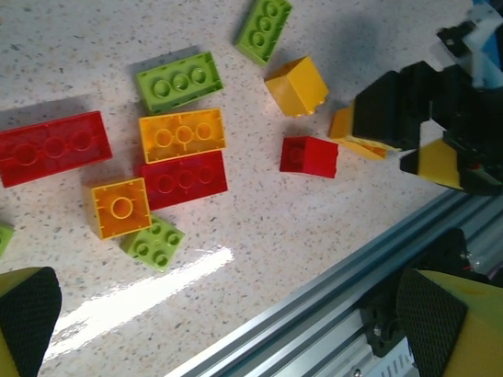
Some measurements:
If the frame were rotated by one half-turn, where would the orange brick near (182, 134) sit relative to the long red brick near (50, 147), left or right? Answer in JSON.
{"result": "left"}
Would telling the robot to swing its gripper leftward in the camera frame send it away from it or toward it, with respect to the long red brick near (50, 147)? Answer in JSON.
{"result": "toward it"}
